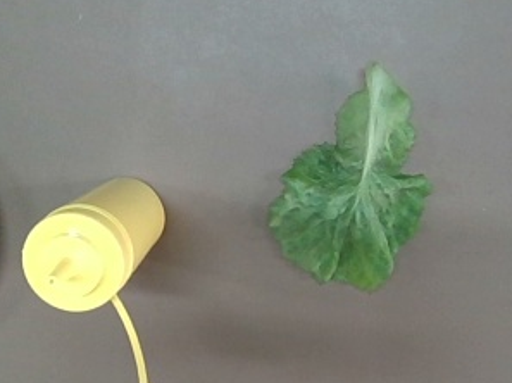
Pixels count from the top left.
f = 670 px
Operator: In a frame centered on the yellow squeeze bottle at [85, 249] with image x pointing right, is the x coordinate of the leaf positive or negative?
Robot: positive
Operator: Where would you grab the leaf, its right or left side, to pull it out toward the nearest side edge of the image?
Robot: right
